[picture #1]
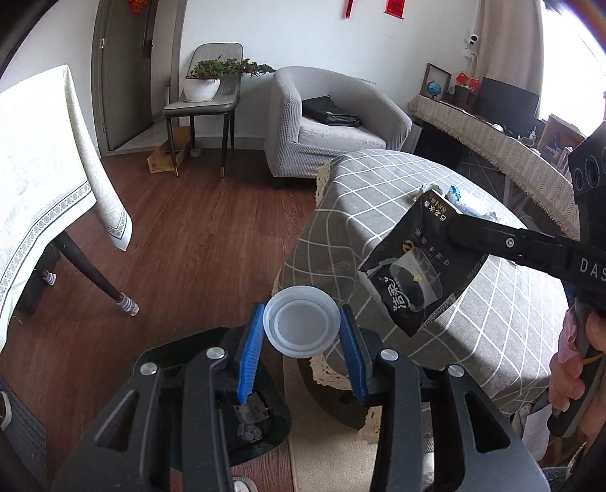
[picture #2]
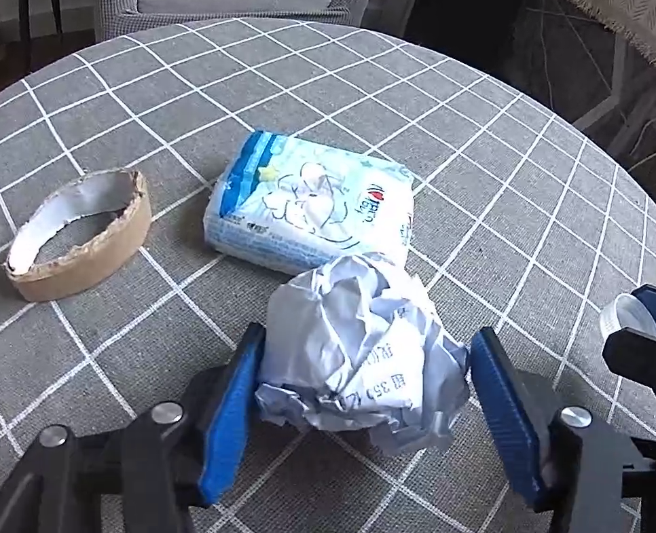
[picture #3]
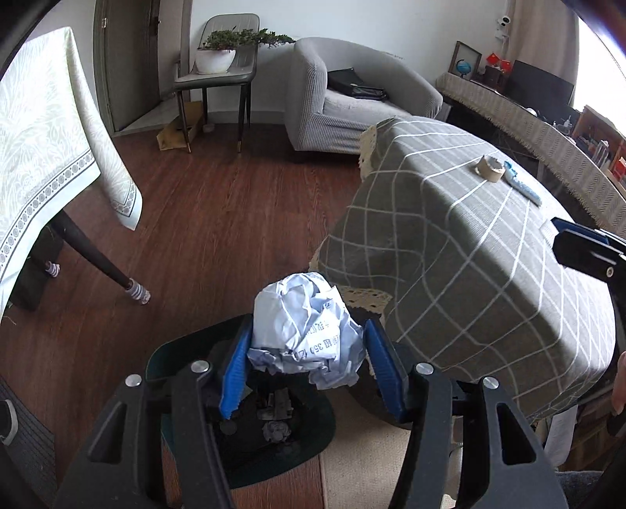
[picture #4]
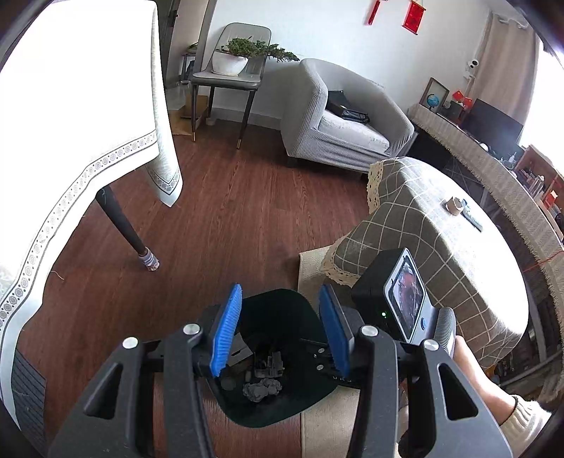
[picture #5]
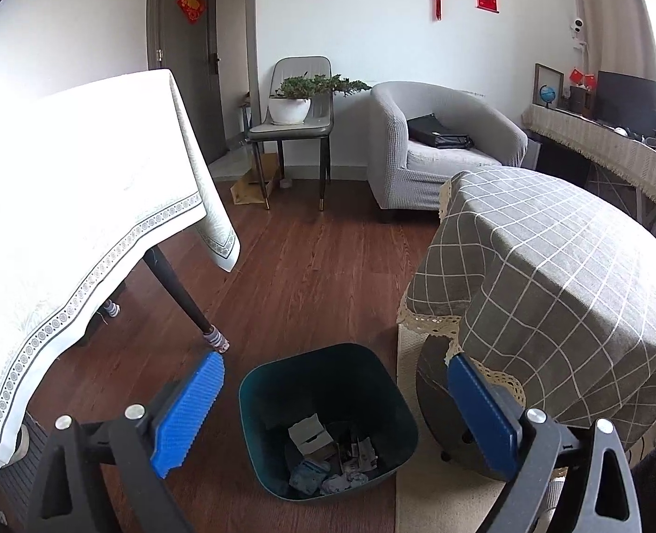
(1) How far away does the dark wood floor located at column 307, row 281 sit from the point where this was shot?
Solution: 39.9 in.
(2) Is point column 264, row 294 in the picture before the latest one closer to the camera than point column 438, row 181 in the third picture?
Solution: No.
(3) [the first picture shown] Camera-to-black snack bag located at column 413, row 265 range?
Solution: 4.8 in.
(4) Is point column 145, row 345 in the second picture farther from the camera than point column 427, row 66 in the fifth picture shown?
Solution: No.
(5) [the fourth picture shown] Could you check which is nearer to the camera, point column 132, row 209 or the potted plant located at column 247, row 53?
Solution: Point column 132, row 209.
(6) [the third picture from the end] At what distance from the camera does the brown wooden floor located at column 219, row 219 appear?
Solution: 32.7 in.
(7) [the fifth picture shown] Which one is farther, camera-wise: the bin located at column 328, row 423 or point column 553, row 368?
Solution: The bin located at column 328, row 423.
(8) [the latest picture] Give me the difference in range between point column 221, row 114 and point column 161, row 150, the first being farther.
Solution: 80.1 in.
